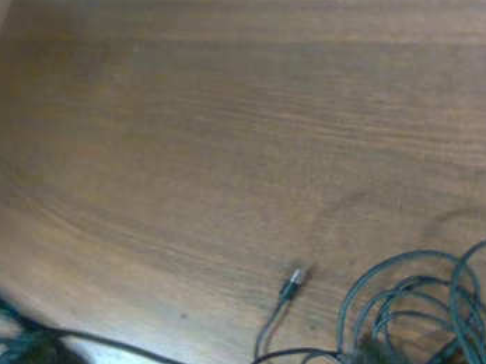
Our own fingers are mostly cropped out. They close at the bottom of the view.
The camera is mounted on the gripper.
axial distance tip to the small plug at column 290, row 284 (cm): 27
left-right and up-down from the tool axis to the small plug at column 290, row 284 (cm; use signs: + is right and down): [7, 18]
